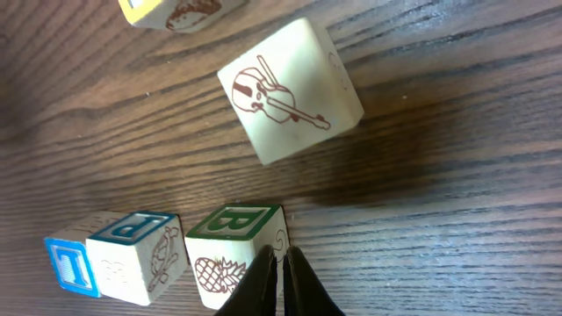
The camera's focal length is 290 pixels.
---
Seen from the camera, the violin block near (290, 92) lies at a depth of 2.9 inches.
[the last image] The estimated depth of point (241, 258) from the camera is 3.8 inches.
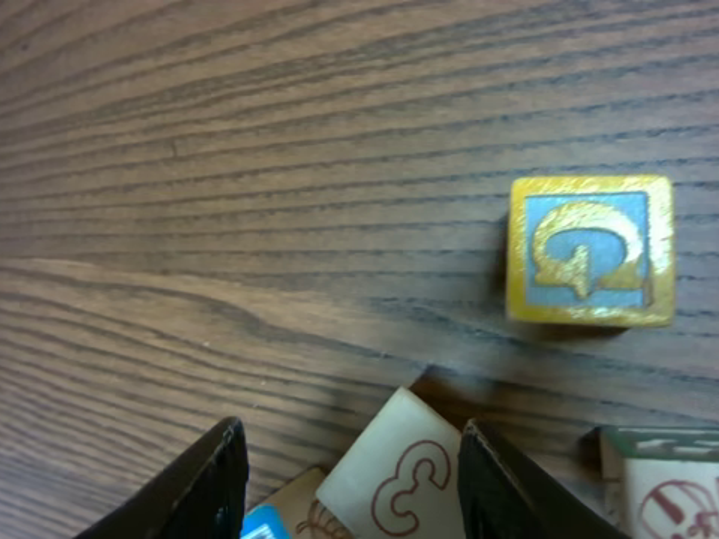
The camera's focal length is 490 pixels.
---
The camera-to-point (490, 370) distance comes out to 5.0 inches.
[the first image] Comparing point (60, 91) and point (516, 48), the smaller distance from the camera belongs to point (516, 48).
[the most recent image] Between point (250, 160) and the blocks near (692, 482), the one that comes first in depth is the blocks near (692, 482).
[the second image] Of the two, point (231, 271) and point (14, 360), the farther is point (14, 360).
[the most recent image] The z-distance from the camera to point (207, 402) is 6.0 inches.
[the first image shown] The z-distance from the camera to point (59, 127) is 6.2 inches.
